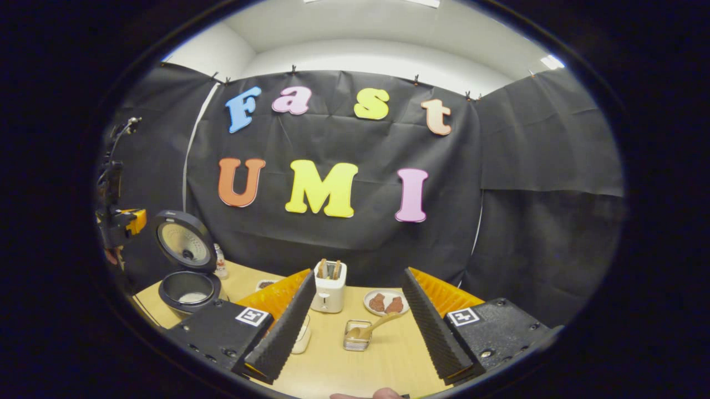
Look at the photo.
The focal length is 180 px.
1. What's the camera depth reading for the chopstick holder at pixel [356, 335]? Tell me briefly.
Roughly 358mm from the viewpoint.
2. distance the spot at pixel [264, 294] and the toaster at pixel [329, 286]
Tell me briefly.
The distance is about 515mm.
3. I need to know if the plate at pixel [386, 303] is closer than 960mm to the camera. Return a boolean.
True
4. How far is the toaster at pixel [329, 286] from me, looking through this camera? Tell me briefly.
539mm from the camera.
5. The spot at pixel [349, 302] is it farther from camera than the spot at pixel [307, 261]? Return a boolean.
False
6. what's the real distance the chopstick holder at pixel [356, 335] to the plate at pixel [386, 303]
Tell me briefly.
About 320mm, straight-line.
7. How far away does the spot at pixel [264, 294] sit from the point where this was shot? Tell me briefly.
Maybe 91mm.
